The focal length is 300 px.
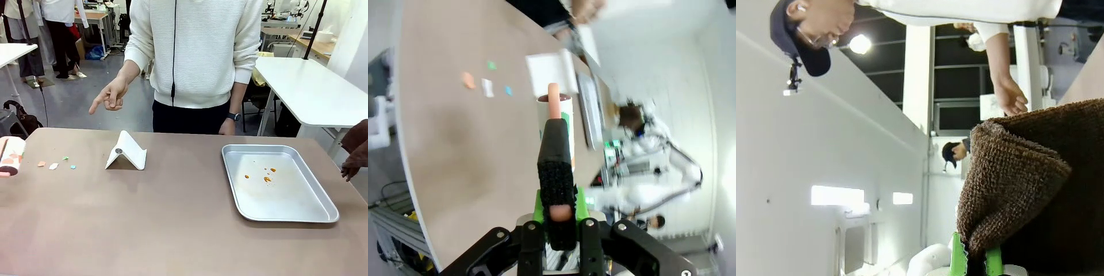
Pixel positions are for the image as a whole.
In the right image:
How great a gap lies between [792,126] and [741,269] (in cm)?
118.6

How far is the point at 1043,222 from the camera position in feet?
0.425

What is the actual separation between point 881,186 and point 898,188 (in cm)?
67.4

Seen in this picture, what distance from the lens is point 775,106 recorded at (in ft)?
7.010

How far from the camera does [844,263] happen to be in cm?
295.1

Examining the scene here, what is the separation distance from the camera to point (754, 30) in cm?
186.6

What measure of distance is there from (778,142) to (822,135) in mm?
651

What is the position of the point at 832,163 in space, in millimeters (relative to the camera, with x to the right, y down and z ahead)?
(-862, 245, 2922)

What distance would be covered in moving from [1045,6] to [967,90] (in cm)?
632.1

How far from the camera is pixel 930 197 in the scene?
616.0 centimetres

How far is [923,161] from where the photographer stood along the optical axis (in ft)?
20.541

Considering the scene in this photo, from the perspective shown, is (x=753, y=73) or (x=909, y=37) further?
(x=909, y=37)

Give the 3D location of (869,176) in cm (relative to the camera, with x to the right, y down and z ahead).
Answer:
(-62.3, 47.2, 376.1)

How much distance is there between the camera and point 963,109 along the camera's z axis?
6.759 metres

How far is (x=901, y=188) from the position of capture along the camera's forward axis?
4848mm

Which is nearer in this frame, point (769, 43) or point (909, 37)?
point (769, 43)

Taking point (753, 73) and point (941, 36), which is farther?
point (941, 36)

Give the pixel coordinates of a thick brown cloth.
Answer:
(1079, 193)
